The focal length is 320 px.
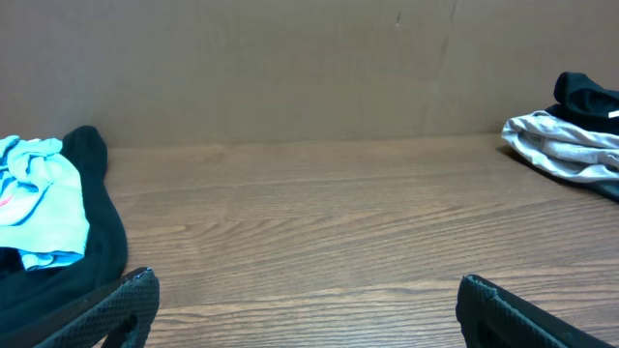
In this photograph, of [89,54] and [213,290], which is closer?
[213,290]

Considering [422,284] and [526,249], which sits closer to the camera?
[422,284]

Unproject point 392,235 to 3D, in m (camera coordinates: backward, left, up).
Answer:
(-0.383, -0.099, -0.074)

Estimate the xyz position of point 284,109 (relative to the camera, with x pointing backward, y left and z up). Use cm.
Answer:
(-58.9, 4.9, 12.2)

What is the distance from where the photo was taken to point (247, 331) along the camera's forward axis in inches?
10.53

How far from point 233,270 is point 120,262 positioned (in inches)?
4.47

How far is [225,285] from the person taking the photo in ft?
1.013

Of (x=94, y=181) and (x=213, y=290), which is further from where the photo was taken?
(x=94, y=181)

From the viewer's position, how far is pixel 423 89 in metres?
0.611

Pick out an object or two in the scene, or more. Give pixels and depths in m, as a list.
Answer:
- brown wall [290, 68]: 0.547 m

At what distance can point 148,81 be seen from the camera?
52.3 centimetres

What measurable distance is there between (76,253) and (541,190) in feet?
2.024

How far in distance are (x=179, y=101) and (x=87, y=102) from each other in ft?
0.491

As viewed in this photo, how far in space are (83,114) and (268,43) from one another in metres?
0.341

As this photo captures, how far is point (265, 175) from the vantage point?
1.651ft

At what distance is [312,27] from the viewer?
51.6 centimetres

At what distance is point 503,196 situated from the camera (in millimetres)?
469

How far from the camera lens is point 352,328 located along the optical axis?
10.76 inches
